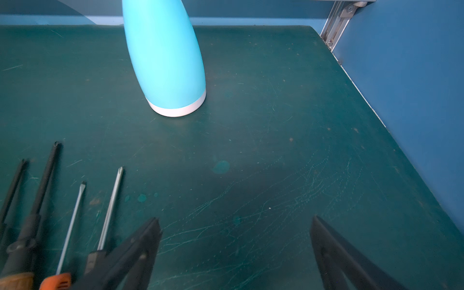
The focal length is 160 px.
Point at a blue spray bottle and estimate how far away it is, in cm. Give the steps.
Position in the image: (165, 63)
Opposite edges: (131, 62), (199, 47)
Size in the image = √((199 - 131)² + (62 - 47)²) = 70 px
True size ≈ 7.7 cm
Depth = focal length · true size / size in the image = 160 · 7.7 / 70 = 17.6 cm
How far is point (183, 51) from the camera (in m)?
0.172
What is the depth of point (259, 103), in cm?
25.1
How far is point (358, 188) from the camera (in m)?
0.189
